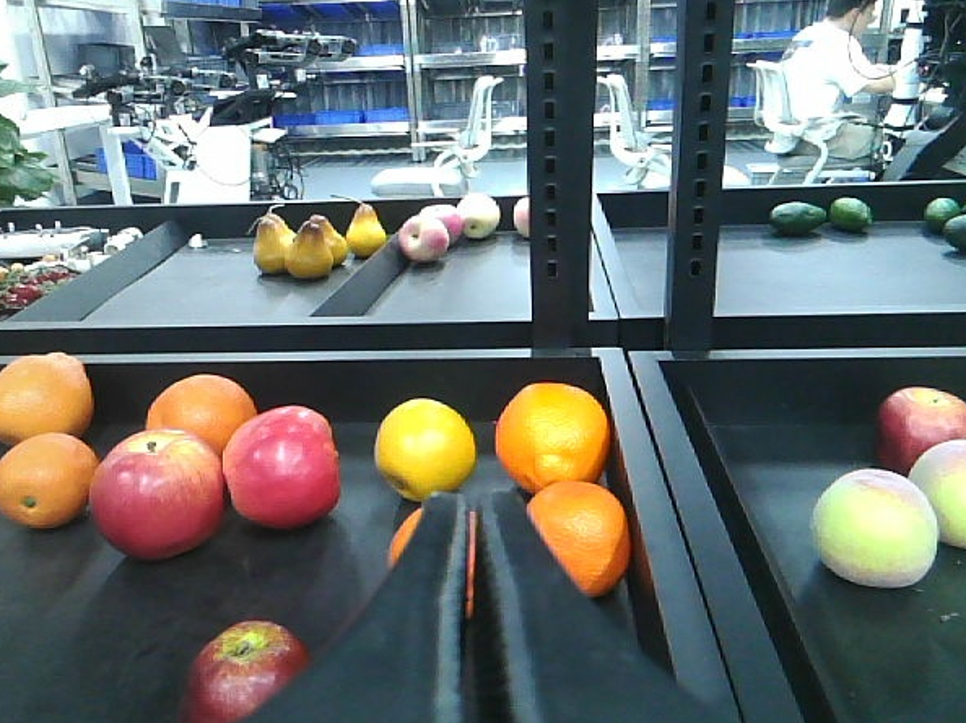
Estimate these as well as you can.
<question>Looking down the gripper's axis, how far ahead of the tips is the dark apple at (254, 657)? Answer in a sentence.</question>
<answer>The forward distance from the fingertips along the gripper's axis to the dark apple at (254, 657) is 0.217 meters.</answer>
<question>what in-plane offset gets the end effector aligned with the dark apple at (254, 657) in the wrist cam view
Answer in a sentence.</question>
<answer>The alignment correction needed for the dark apple at (254, 657) in the end effector's frame is 0.104 meters left and 0.212 meters down.</answer>
